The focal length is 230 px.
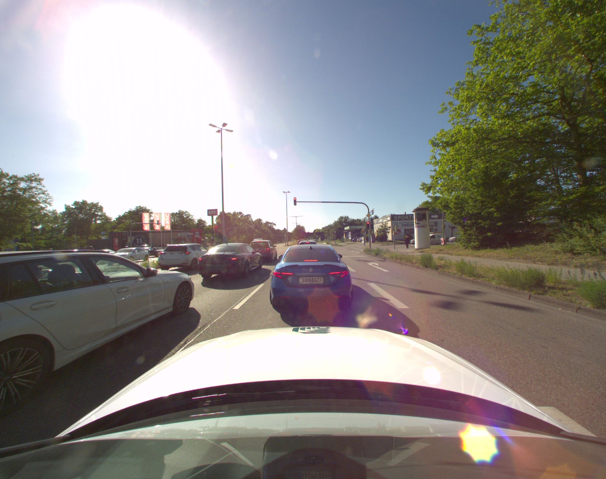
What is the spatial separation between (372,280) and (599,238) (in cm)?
898

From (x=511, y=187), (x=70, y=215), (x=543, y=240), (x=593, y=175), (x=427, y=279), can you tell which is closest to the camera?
(x=427, y=279)

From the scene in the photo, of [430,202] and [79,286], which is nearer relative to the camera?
[79,286]

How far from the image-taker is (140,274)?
4.00m

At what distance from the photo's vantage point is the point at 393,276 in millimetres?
9448

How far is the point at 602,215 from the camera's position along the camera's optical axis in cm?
869

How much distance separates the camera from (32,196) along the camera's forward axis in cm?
2254

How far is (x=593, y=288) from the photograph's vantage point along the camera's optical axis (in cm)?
443

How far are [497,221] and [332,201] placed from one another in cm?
1433

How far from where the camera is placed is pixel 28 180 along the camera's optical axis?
72.5ft

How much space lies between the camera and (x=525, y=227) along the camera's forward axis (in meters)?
14.3

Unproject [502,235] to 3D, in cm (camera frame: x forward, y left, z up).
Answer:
(1325, -1169, 21)

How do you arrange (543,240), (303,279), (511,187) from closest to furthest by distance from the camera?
1. (303,279)
2. (543,240)
3. (511,187)

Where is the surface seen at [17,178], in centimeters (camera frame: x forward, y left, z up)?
(2118, 2547, 541)

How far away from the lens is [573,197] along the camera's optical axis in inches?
358

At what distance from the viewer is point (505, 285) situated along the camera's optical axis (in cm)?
649

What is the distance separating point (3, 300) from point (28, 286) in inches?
51.6

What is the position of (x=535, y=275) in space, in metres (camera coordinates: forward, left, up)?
(6.05, -6.26, -0.95)

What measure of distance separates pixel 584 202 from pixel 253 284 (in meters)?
14.2

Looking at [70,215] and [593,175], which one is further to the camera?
[70,215]

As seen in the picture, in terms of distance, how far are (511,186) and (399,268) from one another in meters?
7.97

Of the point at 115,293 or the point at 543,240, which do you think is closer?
the point at 115,293

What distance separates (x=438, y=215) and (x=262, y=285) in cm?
5737
